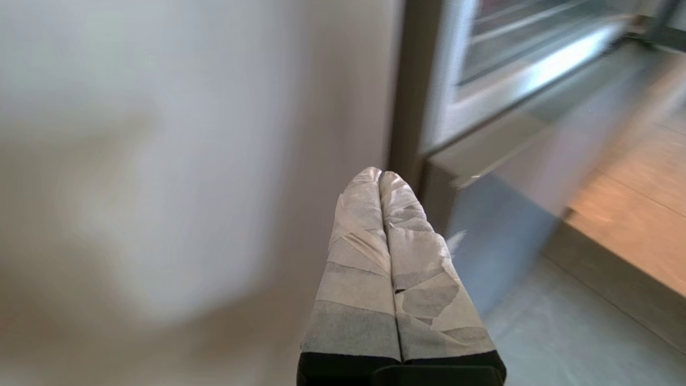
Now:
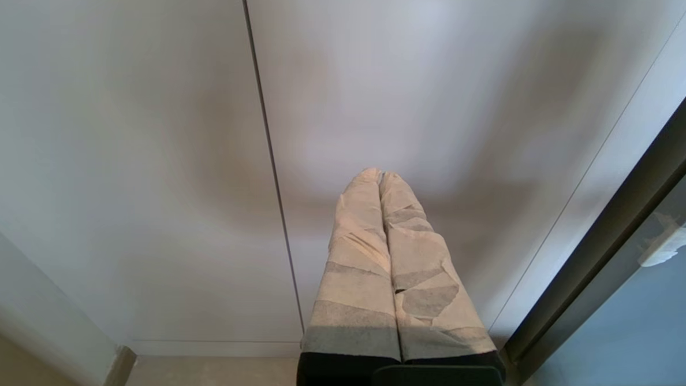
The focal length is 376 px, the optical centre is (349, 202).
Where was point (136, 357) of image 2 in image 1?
out of view
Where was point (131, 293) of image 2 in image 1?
out of view
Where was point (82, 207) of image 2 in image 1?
out of view
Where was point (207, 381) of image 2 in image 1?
out of view
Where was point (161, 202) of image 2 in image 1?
out of view
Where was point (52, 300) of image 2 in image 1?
out of view
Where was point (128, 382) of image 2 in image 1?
out of view
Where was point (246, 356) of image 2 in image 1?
out of view
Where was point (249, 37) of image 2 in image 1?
out of view
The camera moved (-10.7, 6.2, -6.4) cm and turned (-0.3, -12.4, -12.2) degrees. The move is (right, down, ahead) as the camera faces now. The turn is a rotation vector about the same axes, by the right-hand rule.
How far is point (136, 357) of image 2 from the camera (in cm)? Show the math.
Same point in image 1: out of view, so can't triangulate
Depth ≈ 105.4 cm
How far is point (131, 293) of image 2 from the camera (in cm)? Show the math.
Same point in image 1: out of view, so can't triangulate
Depth ≈ 78.6 cm
